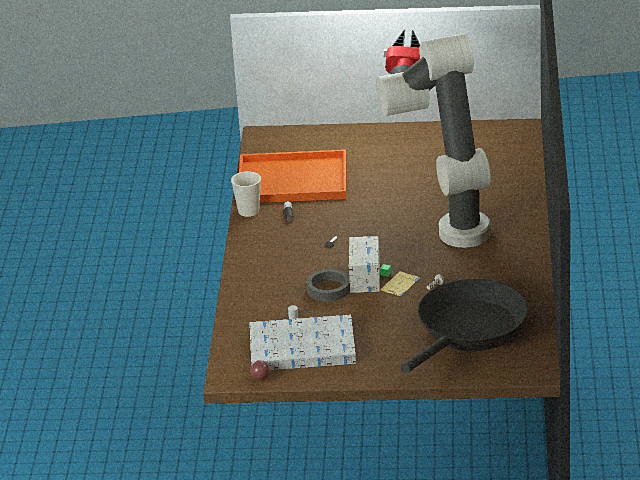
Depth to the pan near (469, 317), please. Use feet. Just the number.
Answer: 16.6
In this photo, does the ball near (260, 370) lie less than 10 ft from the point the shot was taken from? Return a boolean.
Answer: false
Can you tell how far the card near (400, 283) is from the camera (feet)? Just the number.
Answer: 17.0
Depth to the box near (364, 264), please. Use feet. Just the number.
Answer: 16.8
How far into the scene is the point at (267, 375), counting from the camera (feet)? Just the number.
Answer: 16.0
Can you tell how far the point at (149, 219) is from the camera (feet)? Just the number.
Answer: 23.1
